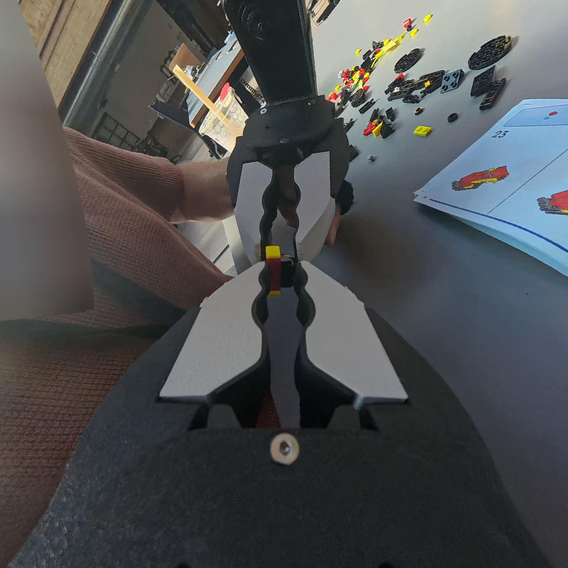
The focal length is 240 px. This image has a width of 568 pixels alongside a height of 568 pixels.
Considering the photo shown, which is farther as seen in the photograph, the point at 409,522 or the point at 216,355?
the point at 216,355

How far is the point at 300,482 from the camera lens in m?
0.04

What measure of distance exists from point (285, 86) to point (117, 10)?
7.12 meters

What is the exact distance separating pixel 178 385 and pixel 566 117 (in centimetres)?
27.3

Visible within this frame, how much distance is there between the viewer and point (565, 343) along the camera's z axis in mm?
125

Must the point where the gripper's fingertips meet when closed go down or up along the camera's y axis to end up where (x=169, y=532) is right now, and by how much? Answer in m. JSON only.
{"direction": "down", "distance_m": 0.051}

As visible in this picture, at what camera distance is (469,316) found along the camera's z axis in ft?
0.52

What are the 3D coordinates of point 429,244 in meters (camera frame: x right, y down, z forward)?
(0.119, -0.033, 0.195)

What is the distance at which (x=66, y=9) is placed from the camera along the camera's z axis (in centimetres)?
408.2

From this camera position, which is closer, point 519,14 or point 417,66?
point 519,14

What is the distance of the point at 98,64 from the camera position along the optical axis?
4.71 m

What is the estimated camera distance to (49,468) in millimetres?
127

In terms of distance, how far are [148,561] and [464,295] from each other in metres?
0.20

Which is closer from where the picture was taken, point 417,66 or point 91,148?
point 91,148

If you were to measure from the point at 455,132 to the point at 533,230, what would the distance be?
0.14 meters

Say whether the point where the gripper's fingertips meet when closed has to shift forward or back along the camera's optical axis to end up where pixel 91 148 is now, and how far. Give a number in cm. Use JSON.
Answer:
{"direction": "forward", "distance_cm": 12.7}

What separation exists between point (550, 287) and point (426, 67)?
0.998ft

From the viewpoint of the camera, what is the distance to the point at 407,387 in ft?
0.22

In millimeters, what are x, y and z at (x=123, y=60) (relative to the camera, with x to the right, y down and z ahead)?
(-3326, -4617, 4930)

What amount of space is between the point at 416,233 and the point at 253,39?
0.600ft

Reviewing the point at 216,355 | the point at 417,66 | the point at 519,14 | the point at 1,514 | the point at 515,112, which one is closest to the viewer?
the point at 216,355

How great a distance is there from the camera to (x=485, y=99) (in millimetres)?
210

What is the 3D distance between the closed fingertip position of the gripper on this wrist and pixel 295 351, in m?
0.13

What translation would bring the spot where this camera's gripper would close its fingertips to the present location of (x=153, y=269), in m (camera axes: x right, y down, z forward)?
(-0.118, -0.004, 0.074)

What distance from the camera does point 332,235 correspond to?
193mm

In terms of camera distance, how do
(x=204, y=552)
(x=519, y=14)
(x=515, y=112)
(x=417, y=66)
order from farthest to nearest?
(x=417, y=66), (x=519, y=14), (x=515, y=112), (x=204, y=552)

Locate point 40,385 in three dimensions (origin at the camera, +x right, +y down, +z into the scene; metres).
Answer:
(-0.141, 0.059, 0.138)
